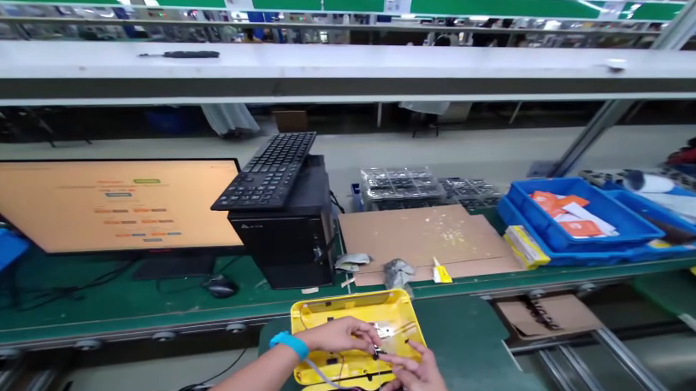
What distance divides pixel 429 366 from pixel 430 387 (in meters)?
0.043

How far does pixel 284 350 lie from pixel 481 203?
1.541 m

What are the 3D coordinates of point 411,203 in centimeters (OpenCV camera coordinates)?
(37.9, 7.0, 159.3)

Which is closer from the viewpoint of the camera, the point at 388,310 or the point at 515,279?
the point at 388,310

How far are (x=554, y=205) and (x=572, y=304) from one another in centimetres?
48.5

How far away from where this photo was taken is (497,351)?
0.531 metres

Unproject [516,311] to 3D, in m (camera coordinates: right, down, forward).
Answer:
(0.580, 0.521, 0.802)

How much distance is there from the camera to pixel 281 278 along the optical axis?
2.186 feet

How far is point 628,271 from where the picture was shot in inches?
27.62

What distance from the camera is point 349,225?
92.3cm

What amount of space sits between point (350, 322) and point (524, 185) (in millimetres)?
825

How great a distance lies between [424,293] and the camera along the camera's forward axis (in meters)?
0.673

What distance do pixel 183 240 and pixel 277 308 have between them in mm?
346

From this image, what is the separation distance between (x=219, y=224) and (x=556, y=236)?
3.000 feet

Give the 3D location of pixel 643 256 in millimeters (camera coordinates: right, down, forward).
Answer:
(910, 244, 732)

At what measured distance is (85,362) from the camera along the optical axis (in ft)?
3.601

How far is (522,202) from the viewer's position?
33.78 inches

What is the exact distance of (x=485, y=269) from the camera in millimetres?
736

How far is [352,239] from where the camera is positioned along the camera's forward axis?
857 mm
